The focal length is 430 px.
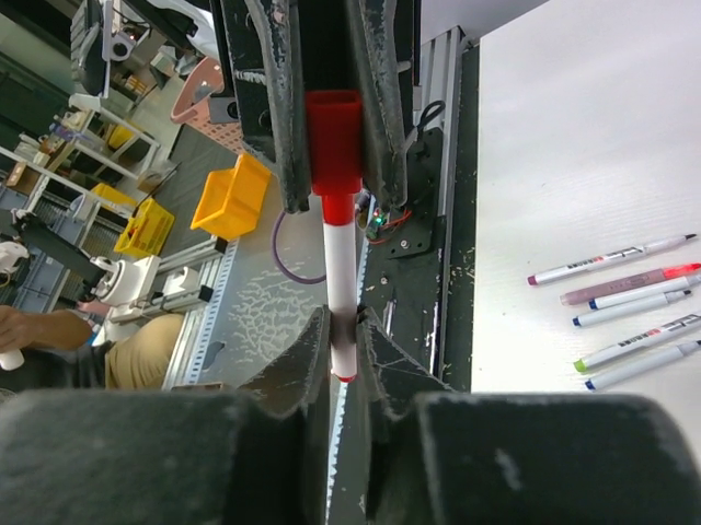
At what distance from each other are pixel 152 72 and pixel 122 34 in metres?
5.865

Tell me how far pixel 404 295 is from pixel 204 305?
474mm

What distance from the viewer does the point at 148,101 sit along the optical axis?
535.9cm

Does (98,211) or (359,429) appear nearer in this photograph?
(359,429)

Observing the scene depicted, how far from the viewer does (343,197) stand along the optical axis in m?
0.108

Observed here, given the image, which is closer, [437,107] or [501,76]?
[501,76]

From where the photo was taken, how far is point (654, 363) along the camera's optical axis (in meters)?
0.323

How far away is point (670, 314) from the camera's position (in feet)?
1.093

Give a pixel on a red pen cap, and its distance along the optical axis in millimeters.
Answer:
[333, 139], 95 millimeters

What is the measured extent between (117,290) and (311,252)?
0.548 m

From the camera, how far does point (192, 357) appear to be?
0.782 m

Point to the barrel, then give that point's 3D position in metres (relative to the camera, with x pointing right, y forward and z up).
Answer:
(342, 257), at (-0.002, 0.121, 0.002)

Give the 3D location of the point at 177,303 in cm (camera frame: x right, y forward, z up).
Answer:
(-35.0, 86.6, -8.0)

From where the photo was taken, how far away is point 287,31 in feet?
0.291

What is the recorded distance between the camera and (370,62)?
0.288 feet

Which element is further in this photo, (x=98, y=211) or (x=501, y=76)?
(x=98, y=211)

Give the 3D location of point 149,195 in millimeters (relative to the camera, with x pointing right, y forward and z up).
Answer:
(-1921, 4068, 658)

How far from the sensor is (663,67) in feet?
1.392

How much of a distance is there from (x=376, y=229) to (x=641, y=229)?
30.8 cm
